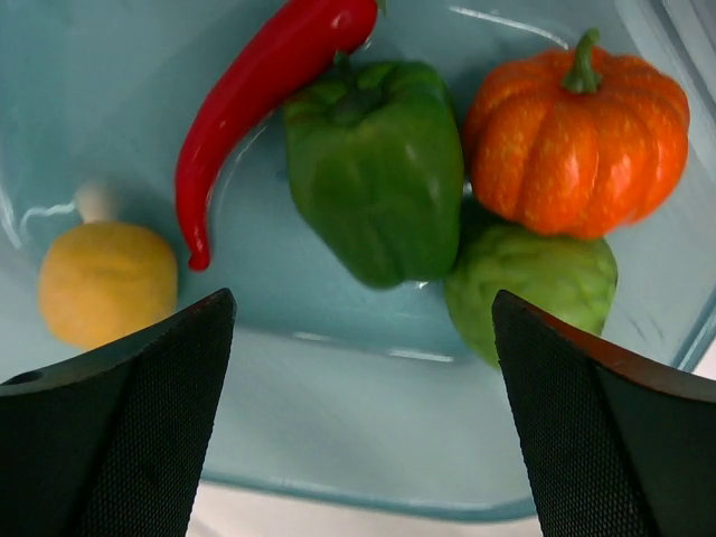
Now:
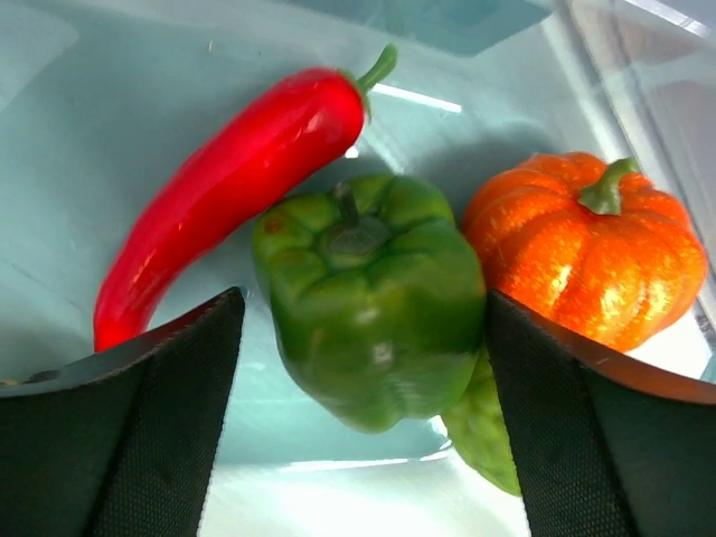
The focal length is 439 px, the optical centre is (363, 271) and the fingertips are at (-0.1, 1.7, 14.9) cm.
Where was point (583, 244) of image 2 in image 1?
[545, 115]
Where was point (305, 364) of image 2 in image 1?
[303, 199]
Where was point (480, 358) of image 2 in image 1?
[467, 232]
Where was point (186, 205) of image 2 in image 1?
[237, 88]
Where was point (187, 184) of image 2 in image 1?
[238, 72]
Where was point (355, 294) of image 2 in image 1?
[339, 133]
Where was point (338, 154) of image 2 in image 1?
[356, 44]
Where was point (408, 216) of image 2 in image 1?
[400, 83]
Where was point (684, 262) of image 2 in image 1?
[651, 128]
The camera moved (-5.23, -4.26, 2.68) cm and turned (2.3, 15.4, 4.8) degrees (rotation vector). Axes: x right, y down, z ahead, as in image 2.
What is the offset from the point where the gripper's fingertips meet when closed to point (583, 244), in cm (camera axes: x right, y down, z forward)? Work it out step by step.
Same point in image 1: (545, 115)
Lens distortion: small
With the camera's turn undone = (545, 115) rotated by (-2.3, -15.4, -4.8) degrees = (405, 135)
Parallax in x = 405 - 583 = -178 px
Pixels from centre = 405 - 363 = 42 px
Depth = (focal length * move right - pixels from centre * move ahead) / parallax = (439 * (-5.23) - 42 * 2.68) / (-178) = (-2295.97 - 112.56) / (-178) = -2408.53 / (-178) = 13.5 cm
Right of the camera = (x - centre x) * depth / focal length = (583 - 363) * 13.5 / 439 = 6.8 cm
Down from the camera = (y - centre y) * depth / focal length = (244 - 271) * 13.5 / 439 = -0.8 cm
Offset = (right, down, depth) - fingertips = (6.8, -0.8, 13.5) - (-0.1, 1.7, 14.9) = (6.9, -2.5, -1.4) cm
Between the fingers? no
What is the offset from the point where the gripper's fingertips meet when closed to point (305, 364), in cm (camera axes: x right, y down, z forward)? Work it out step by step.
Same point in image 1: (303, 199)
Lens distortion: small
With the camera's turn undone = (303, 199) rotated by (-2.3, -15.4, -4.8) degrees = (170, 223)
Parallax in y = 223 - 364 = -141 px
Pixels from centre = 223 - 271 = -48 px
Depth = (focal length * move down - pixels from centre * move ahead) / parallax = (439 * (-4.26) - (-48) * 2.68) / (-141) = (-1870.14 - (-128.64)) / (-141) = -1741.5 / (-141) = 12.4 cm
Right of the camera = (x - centre x) * depth / focal length = (305 - 363) * 12.4 / 439 = -1.6 cm
Down from the camera = (y - centre y) * depth / focal length = (364 - 271) * 12.4 / 439 = 2.6 cm
Offset = (right, down, depth) - fingertips = (-1.6, 2.6, 12.4) - (-0.1, 1.7, 14.9) = (-1.5, 0.9, -2.5) cm
Between the fingers? maybe
